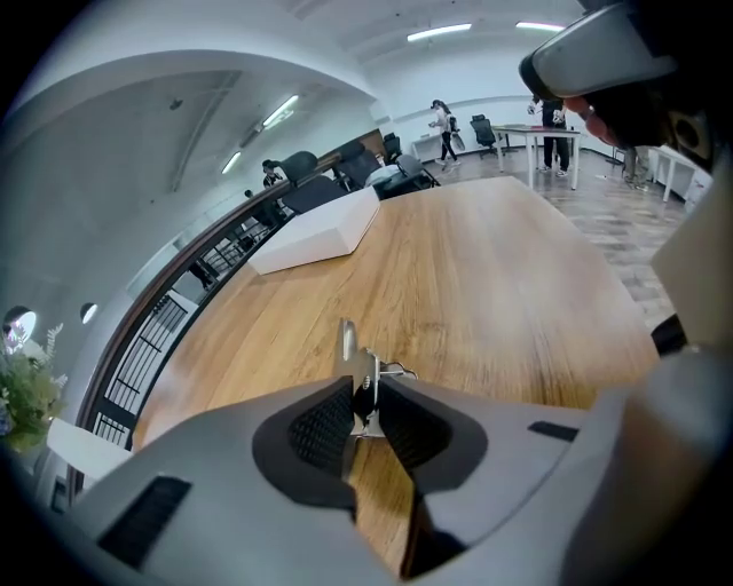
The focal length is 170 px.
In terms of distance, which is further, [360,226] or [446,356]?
[360,226]

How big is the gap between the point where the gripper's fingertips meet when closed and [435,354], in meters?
0.059

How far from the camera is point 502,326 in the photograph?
126 millimetres

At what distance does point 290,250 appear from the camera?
345 millimetres

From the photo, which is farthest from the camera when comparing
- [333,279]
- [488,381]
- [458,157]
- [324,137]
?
[324,137]

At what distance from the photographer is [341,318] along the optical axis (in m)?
0.211

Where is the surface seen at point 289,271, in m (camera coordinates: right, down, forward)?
(-0.176, -0.048, 0.383)

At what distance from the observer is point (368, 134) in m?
3.826

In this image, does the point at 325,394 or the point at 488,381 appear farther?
the point at 488,381

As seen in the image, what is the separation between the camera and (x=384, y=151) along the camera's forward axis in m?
4.085

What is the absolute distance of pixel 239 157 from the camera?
3933 millimetres

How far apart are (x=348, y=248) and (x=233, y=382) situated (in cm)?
28.8

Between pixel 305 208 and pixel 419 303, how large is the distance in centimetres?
79.5

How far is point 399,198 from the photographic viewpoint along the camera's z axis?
18.17 inches

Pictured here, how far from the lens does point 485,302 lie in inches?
5.86

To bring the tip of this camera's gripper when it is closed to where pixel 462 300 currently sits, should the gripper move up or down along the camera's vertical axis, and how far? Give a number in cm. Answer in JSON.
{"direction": "up", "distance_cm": 4.5}

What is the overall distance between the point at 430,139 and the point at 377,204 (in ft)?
16.212

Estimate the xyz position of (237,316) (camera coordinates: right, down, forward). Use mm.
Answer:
(-291, 55, 343)

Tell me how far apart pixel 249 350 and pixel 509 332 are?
0.336 meters

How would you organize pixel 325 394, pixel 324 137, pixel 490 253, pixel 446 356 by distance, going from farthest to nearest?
pixel 324 137 > pixel 490 253 > pixel 446 356 > pixel 325 394

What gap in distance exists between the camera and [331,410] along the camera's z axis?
7.8 centimetres

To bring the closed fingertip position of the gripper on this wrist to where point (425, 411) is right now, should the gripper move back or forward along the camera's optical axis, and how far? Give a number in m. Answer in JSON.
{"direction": "back", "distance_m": 0.045}

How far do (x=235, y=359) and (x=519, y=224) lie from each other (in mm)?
498

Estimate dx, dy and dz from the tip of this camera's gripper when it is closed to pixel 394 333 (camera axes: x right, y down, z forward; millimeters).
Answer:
(22, -12, 58)

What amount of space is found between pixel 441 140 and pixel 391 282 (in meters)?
5.243

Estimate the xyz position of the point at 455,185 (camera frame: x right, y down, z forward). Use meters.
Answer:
(0.241, -0.284, 0.387)

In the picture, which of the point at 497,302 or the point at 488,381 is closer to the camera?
the point at 488,381
